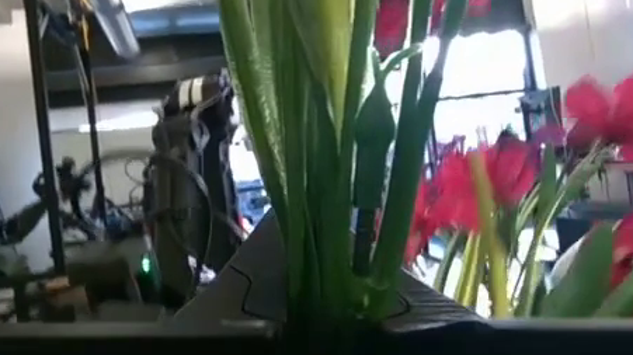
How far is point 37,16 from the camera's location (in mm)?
1670

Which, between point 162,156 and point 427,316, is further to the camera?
point 162,156

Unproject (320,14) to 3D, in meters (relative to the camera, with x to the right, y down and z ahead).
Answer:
(0.001, -0.026, 0.072)

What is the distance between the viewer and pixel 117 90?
4028mm

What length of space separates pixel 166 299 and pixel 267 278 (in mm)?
332

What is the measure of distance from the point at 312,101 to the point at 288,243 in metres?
0.024

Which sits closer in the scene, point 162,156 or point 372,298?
point 372,298

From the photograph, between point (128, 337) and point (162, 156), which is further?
point (162, 156)

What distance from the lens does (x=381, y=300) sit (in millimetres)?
66

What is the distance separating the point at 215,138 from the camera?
1.609 ft

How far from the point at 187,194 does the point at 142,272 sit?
0.311 ft

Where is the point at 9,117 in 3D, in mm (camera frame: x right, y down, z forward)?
(-2671, -521, 3633)

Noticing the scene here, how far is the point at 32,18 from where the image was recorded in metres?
1.678

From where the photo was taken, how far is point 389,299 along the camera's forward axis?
2.61 inches

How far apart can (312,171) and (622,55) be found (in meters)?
4.558

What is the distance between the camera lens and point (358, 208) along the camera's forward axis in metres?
0.079

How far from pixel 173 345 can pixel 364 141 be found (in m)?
0.050

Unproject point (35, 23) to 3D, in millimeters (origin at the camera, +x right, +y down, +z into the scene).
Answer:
(-1137, -626, 1689)

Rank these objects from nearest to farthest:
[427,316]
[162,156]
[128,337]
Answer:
[128,337], [427,316], [162,156]

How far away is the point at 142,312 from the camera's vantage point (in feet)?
1.112

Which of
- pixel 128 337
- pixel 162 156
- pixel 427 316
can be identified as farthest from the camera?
pixel 162 156

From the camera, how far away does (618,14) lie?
3857 mm
